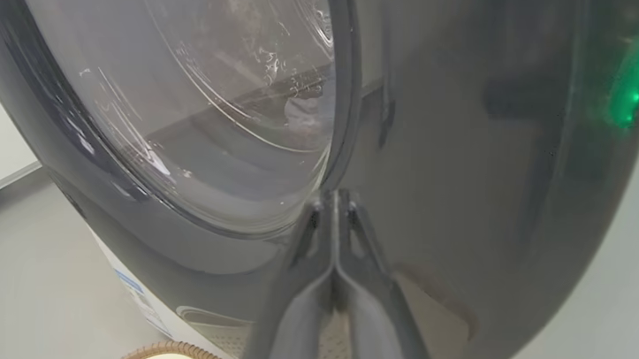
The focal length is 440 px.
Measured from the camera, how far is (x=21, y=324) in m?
0.70

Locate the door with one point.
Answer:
(451, 111)

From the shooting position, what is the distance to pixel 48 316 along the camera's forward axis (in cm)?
71.0

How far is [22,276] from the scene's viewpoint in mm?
816

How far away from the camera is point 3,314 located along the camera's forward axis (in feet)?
2.38
